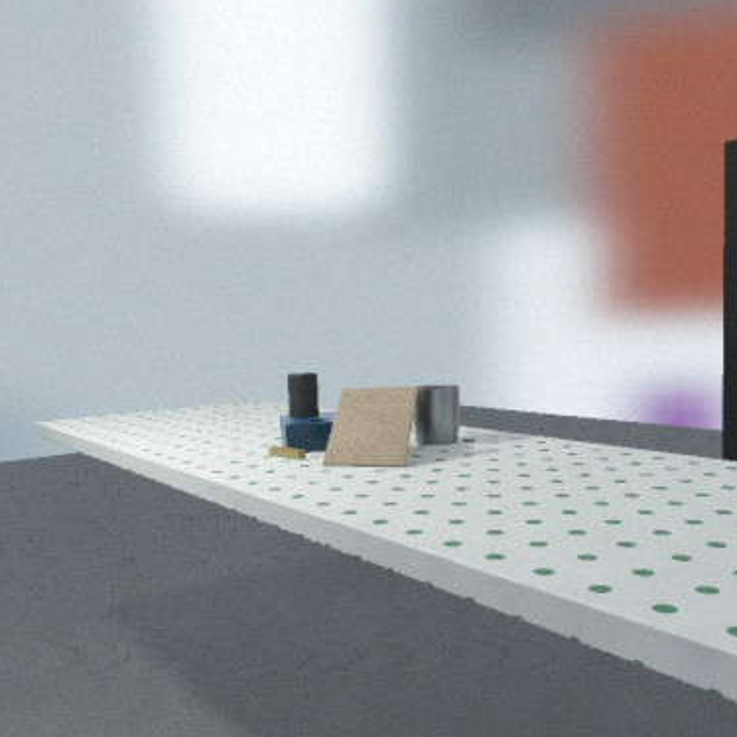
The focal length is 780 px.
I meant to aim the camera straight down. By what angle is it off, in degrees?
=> 87
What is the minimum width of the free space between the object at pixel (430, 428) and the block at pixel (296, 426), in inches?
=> 4.1
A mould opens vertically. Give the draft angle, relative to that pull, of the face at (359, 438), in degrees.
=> 47
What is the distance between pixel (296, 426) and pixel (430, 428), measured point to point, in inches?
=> 7.8
